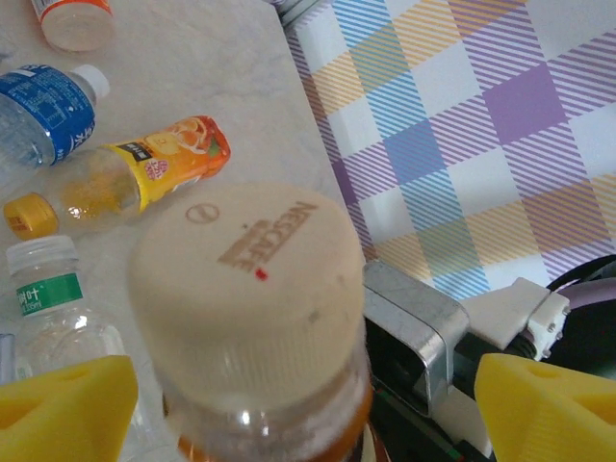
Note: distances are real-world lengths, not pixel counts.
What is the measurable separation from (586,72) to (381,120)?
296 millimetres

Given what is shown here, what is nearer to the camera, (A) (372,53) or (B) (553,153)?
(B) (553,153)

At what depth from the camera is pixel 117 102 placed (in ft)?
1.234

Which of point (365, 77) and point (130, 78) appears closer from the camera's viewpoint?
point (130, 78)

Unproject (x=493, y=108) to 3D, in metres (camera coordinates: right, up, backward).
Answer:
(0.292, 0.190, -0.573)

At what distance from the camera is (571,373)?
0.253 ft

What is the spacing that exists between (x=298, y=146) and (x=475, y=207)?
30.5 centimetres

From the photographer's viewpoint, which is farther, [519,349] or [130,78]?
[130,78]

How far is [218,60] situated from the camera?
0.513 meters

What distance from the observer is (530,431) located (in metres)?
0.072

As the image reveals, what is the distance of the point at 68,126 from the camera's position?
0.903 feet

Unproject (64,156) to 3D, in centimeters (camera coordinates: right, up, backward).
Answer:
(-18.1, 5.8, -28.4)

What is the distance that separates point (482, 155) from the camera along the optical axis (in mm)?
595

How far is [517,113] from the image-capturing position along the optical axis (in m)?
0.558

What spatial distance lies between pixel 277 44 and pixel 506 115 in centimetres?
38.6

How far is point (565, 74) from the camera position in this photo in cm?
51.6

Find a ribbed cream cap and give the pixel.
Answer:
(249,260)

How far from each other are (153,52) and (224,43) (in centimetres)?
13.3
